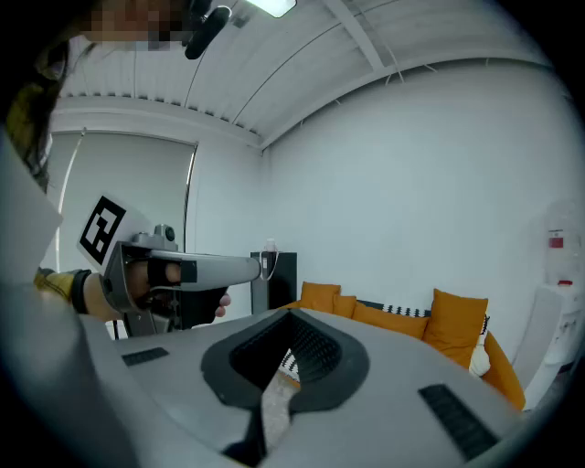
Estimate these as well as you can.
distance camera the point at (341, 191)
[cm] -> 117.4 cm
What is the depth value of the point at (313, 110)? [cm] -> 125.3 cm
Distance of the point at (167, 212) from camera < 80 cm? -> no
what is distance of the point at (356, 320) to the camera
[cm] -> 83.7 cm
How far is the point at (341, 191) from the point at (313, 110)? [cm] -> 107.1 cm
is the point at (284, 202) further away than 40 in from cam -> yes
